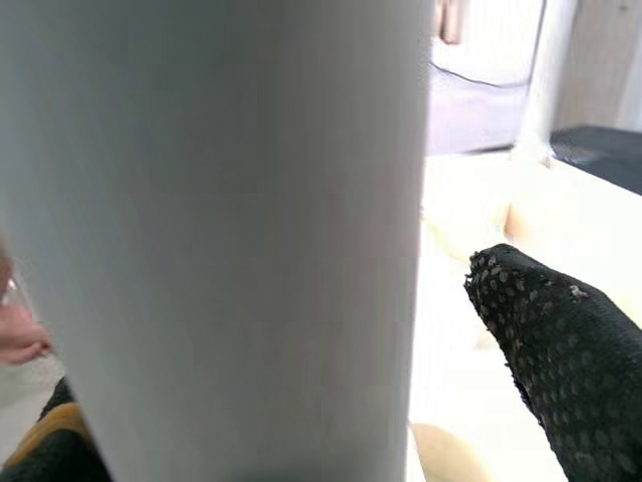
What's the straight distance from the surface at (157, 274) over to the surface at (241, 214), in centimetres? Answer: approximately 1.2 cm
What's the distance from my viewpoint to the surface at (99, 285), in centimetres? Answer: approximately 4.5 cm
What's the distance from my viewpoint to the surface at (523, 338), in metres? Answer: approximately 0.074 m
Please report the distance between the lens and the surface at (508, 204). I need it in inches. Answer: approximately 18.2 in
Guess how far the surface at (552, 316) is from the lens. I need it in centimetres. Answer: approximately 6.9 cm
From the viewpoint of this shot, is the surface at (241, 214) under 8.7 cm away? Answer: yes
